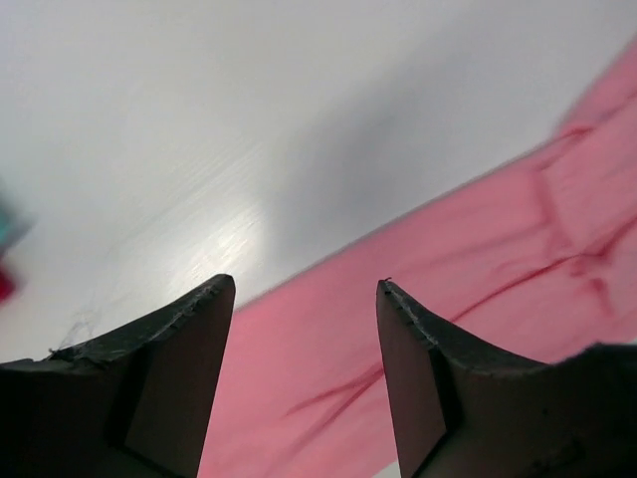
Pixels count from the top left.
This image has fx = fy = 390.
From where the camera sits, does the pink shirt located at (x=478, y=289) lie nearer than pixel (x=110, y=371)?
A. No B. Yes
A
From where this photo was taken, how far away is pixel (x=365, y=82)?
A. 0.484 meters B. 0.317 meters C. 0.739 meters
B
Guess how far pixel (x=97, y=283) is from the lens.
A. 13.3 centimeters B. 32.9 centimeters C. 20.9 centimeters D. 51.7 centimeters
B
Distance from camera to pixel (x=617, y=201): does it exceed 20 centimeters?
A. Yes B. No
A
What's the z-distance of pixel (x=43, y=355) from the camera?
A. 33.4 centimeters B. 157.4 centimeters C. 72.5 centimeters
A
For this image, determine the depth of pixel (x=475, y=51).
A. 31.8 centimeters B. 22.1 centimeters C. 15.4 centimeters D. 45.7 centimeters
A
